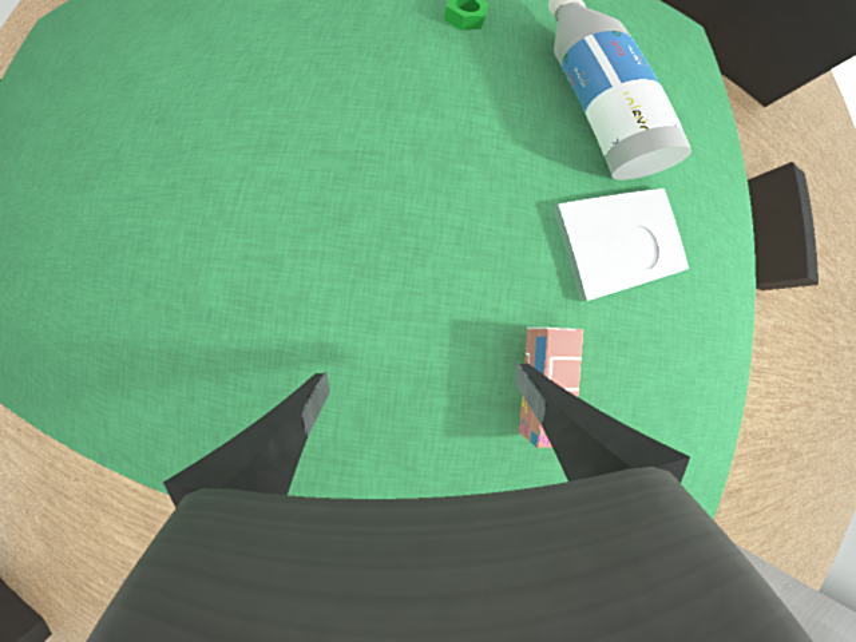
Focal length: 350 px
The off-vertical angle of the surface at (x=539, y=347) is 1 deg.
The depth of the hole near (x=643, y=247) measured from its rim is 0.3 cm.
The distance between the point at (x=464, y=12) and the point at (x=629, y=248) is 22.3 cm.
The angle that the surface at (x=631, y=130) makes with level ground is 54 deg.
